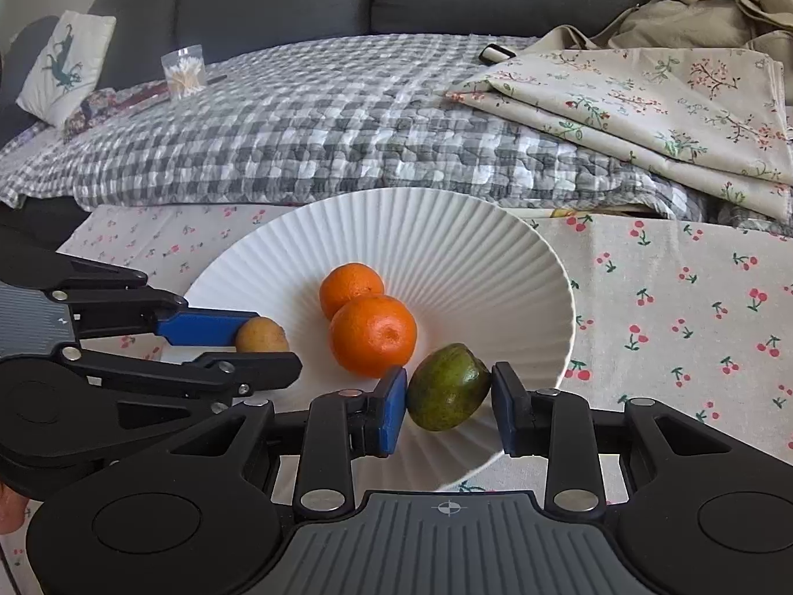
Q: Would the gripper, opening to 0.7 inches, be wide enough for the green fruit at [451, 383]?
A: No
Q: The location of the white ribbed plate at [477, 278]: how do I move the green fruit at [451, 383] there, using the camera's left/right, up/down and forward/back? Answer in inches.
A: right: 0.6, up: 1.2, forward: 4.3
